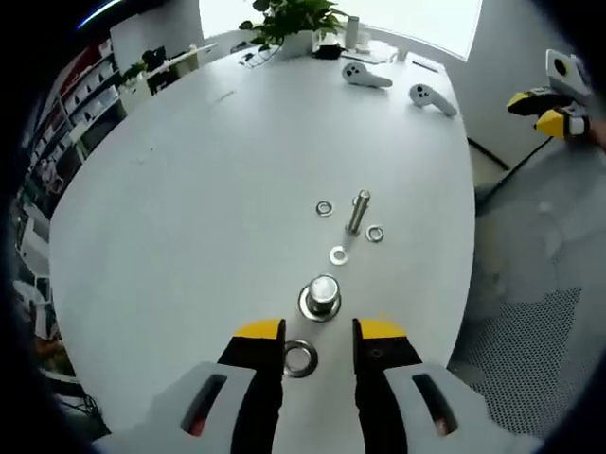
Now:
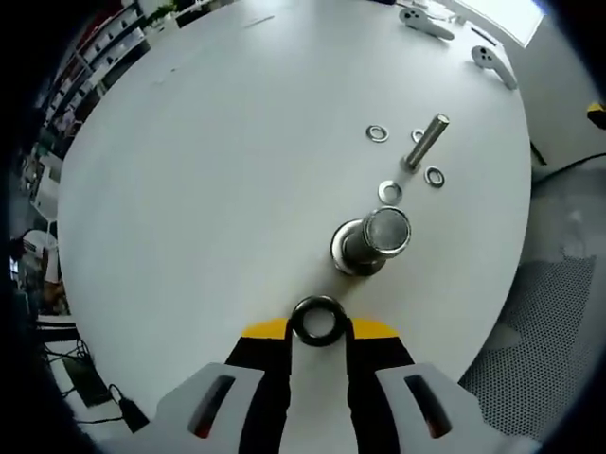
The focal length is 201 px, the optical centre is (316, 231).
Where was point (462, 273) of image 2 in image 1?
[412, 304]
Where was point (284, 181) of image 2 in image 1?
[257, 259]
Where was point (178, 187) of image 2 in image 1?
[174, 267]
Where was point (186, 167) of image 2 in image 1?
[177, 250]
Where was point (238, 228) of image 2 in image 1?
[227, 298]
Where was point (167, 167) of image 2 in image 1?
[161, 249]
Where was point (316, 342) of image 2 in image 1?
[300, 376]
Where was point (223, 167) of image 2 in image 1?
[209, 250]
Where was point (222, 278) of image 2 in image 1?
[220, 337]
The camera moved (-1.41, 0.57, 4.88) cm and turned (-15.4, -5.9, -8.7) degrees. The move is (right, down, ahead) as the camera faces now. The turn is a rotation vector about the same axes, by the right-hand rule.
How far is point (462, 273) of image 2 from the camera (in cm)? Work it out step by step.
Same point in image 1: (412, 304)
Lens distortion: too large to triangulate
Depth ≈ 12.8 cm
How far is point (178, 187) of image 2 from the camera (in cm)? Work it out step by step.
Same point in image 1: (174, 267)
Lens distortion: too large to triangulate
Depth ≈ 15.1 cm
